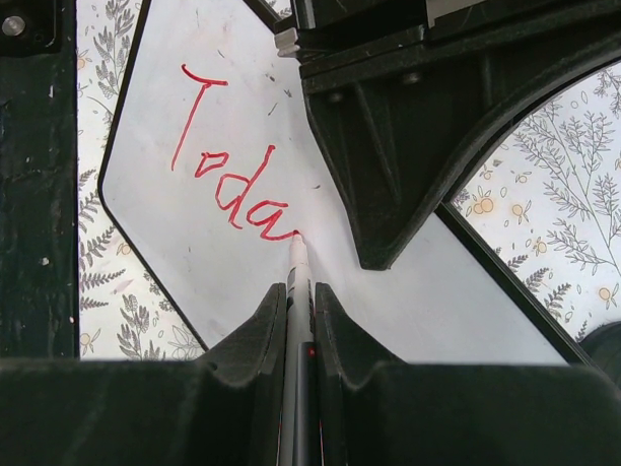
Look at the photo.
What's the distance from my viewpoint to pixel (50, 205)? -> 319 mm.
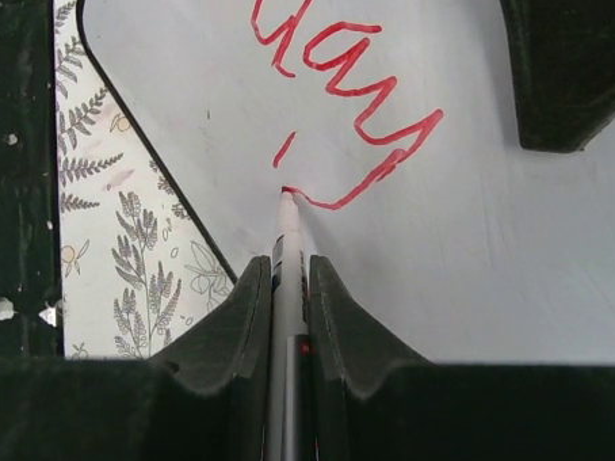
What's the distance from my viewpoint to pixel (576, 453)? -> 31 mm.
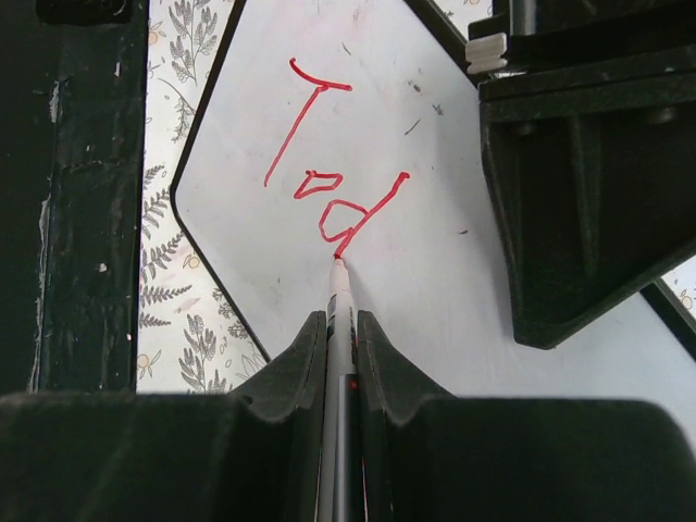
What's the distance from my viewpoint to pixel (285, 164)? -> 195 mm.
